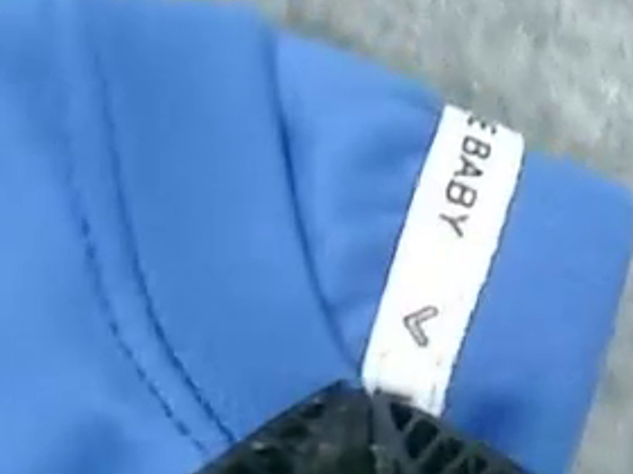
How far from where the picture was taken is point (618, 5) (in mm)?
151

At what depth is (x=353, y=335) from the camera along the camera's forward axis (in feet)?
0.445

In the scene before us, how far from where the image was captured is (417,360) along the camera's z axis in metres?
0.136

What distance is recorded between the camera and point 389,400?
132 mm

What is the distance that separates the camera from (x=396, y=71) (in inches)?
5.80

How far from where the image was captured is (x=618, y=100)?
0.503 feet

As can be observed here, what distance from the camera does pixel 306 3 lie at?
14.4 centimetres

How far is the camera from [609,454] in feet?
0.530

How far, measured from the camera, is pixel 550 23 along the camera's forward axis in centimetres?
15.0
